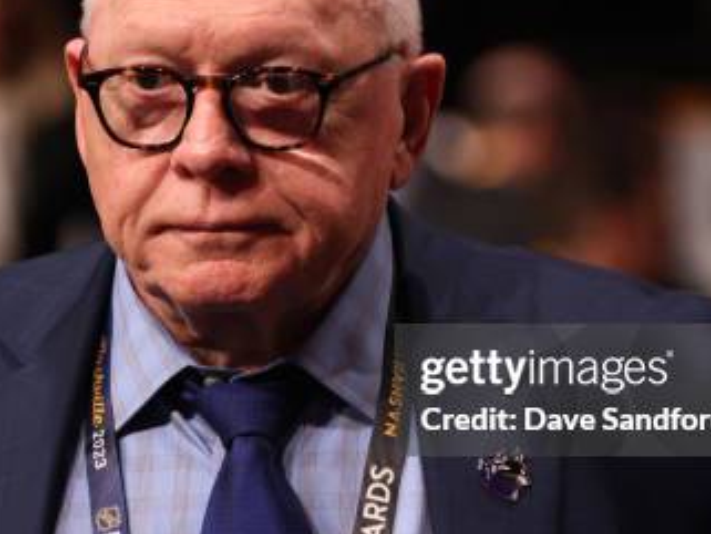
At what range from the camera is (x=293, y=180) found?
4941 mm

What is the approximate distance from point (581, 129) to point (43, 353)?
208 inches

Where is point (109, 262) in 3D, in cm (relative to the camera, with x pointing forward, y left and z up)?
(551, 26, 0)

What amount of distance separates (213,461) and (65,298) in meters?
0.41

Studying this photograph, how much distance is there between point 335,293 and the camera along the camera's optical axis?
17.2ft

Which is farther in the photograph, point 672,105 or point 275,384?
point 672,105

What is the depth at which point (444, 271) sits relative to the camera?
5463 mm

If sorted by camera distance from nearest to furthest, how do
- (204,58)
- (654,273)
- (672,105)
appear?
(204,58), (654,273), (672,105)

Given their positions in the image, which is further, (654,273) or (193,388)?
(654,273)

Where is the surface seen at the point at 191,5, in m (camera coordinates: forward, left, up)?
(4.87, 0.15, 0.25)

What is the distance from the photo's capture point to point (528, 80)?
11654mm

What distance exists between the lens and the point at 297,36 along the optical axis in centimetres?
489

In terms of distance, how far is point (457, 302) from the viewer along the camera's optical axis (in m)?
5.37

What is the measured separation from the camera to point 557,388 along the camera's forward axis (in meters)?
5.29

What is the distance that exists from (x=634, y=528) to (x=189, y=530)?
440mm

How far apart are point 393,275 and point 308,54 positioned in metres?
0.54

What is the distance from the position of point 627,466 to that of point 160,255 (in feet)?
1.76

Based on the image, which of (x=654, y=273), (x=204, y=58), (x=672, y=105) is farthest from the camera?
(x=672, y=105)

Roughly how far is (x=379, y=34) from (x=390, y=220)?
0.50 m

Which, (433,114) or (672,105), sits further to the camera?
(672,105)

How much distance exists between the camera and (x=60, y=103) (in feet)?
35.1

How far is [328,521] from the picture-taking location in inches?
199

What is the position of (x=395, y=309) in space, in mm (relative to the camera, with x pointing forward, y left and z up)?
(5341, -41, -44)
